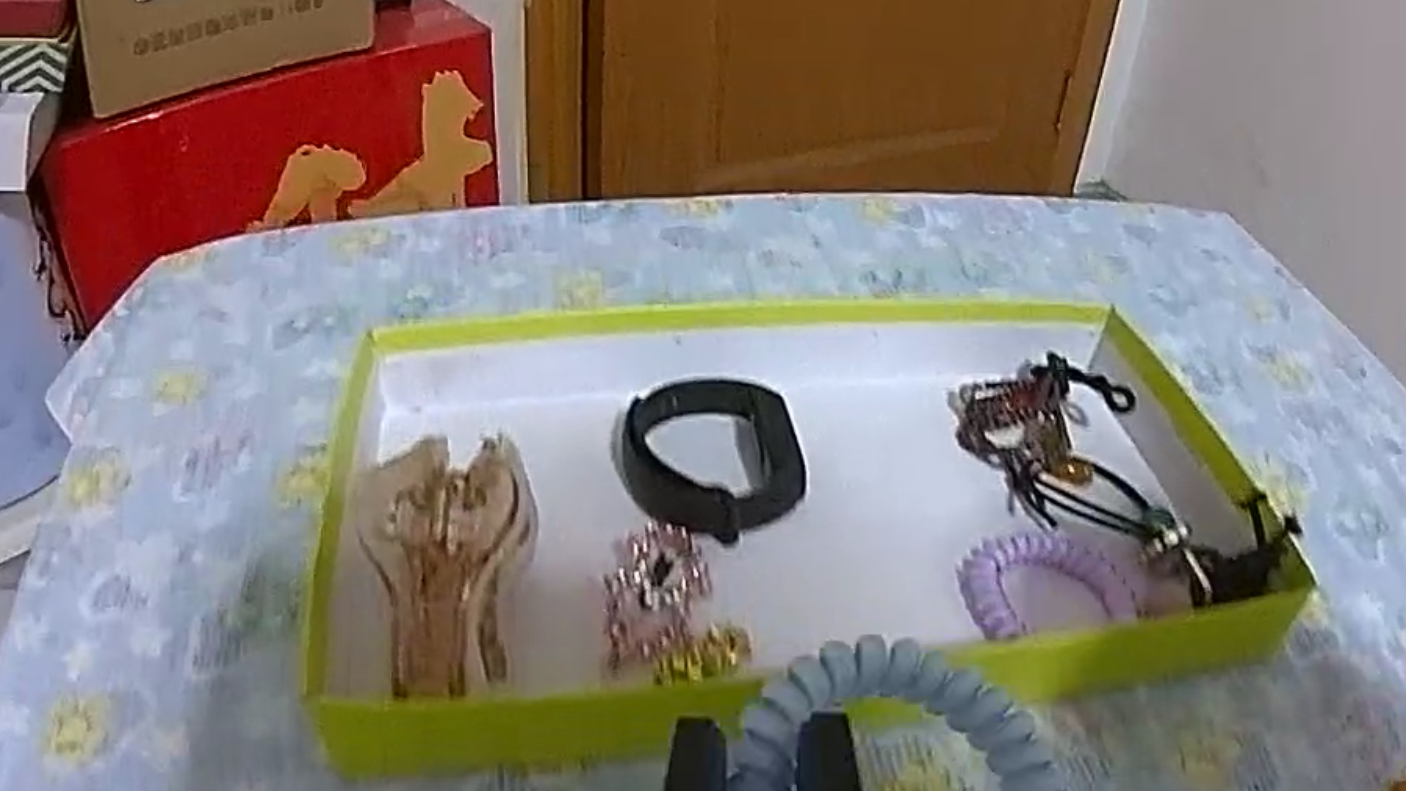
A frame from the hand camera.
Measured across, the black wristband at x=669, y=497 comes to 5.6 centimetres.
The camera is separated from the red box at x=381, y=129 by 72.9 centimetres.
